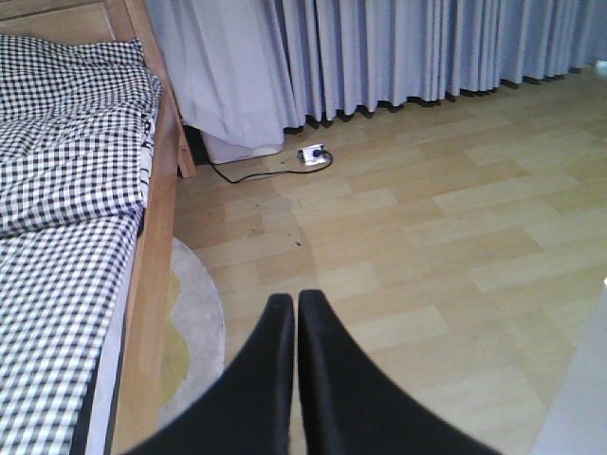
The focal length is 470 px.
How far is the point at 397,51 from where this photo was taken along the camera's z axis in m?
2.156

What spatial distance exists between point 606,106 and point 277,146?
4.804 feet

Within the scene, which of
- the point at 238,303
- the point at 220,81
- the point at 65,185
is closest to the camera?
the point at 65,185

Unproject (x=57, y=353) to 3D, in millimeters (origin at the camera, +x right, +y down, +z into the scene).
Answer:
(-349, 216, 701)

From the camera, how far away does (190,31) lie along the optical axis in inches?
72.46

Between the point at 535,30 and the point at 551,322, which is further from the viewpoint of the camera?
the point at 535,30

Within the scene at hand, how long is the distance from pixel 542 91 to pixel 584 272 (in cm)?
127.2

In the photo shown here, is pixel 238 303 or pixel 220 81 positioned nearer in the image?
pixel 238 303

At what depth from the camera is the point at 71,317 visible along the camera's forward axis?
2.489ft

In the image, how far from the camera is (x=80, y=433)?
61.3 cm

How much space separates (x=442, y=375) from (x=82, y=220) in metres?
0.896

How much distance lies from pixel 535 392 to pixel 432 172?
0.965 m

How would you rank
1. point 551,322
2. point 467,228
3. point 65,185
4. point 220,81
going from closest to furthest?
1. point 65,185
2. point 551,322
3. point 467,228
4. point 220,81

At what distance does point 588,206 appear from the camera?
1.567 metres

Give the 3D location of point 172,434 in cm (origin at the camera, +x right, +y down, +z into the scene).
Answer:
(-1.6, 3.0, 6.3)

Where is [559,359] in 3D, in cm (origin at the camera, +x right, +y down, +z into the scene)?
(63.6, 36.3, 112.9)

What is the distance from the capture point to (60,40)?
1.689 metres

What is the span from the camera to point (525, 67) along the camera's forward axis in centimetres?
233.3

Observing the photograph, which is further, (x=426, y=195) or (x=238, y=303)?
(x=426, y=195)

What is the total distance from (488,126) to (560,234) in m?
0.761

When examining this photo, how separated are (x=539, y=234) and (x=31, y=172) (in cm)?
142.4

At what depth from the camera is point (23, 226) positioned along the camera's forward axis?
957 millimetres

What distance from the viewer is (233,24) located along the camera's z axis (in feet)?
6.096
